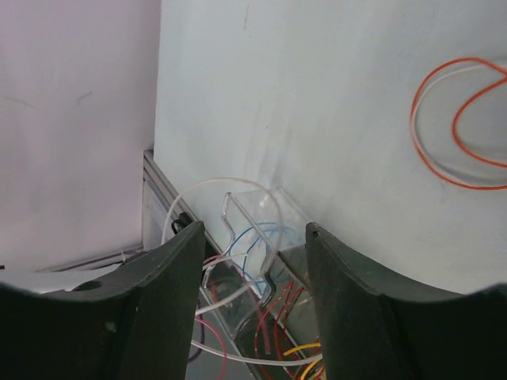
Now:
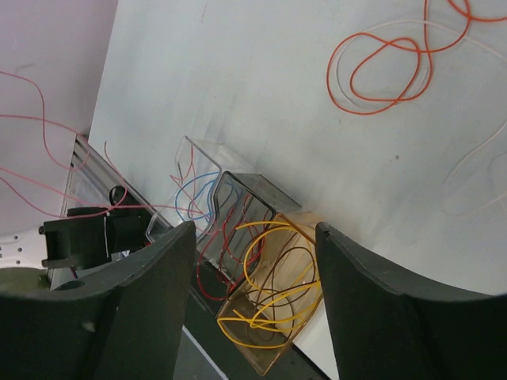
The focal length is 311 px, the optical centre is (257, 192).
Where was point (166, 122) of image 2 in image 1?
[218, 150]
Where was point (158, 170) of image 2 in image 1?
[215, 202]
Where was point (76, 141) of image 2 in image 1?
[144, 157]
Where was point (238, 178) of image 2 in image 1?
[291, 263]
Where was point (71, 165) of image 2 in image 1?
[143, 179]
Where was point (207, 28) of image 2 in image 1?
[251, 37]
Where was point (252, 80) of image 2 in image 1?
[310, 110]
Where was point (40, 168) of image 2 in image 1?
[116, 186]
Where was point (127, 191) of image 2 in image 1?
[189, 219]
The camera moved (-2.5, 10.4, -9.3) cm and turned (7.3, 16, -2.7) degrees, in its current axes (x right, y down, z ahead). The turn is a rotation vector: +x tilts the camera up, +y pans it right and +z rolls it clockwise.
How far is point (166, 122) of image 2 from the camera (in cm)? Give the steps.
Same point in image 1: (218, 150)
Lens distortion: small
With the camera's turn undone = (218, 150) rotated by (-7.3, -16, 2.7) degrees = (126, 184)
Shift in y = 184 - 122 = 62 px
Pixels from centre = 184 - 192 = -8 px
Depth = (focal length * move down - pixels from centre * move ahead) / shift = (311 * 10.4 - (-8) * (-9.3)) / 62 = (3234.4 - 74.4) / 62 = 3160 / 62 = 51.0 cm
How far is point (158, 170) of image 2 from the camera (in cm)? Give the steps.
Same point in image 1: (215, 202)
Lens distortion: small
With the camera's turn undone = (215, 202) rotated by (-7.3, -16, 2.7) degrees = (118, 240)
Shift in y = 240 - 170 = 70 px
Pixels from centre = 240 - 192 = 48 px
Depth = (focal length * move down - pixels from centre * move ahead) / shift = (311 * 10.4 - 48 * (-9.3)) / 70 = (3234.4 - (-446.4)) / 70 = 3680.8 / 70 = 52.6 cm
